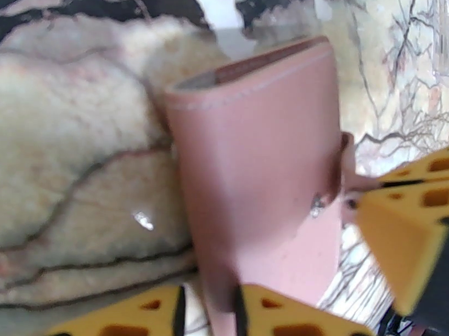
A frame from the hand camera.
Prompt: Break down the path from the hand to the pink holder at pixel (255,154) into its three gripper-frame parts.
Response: Right: 1.6 cm, then up: 3.5 cm, then forward: 1.1 cm.

